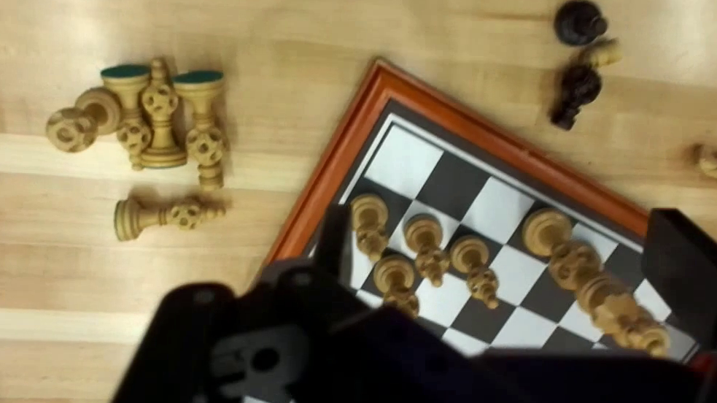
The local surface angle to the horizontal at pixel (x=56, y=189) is 0 degrees.
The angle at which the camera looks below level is 67 degrees.
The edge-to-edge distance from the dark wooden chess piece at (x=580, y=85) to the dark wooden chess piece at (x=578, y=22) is 14 millimeters.
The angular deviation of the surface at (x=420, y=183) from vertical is 89 degrees.
